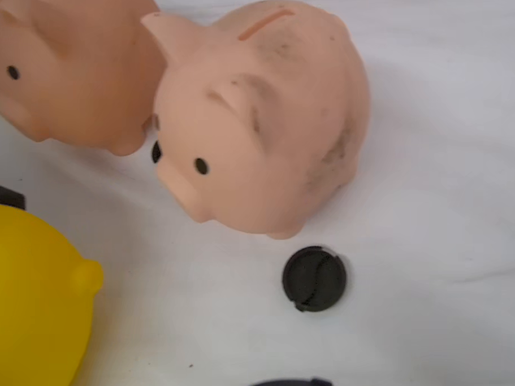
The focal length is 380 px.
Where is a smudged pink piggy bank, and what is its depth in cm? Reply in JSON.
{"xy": [263, 99], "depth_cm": 14.8}
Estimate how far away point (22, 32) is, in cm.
19.7
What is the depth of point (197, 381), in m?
0.198
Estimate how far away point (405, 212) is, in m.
0.229
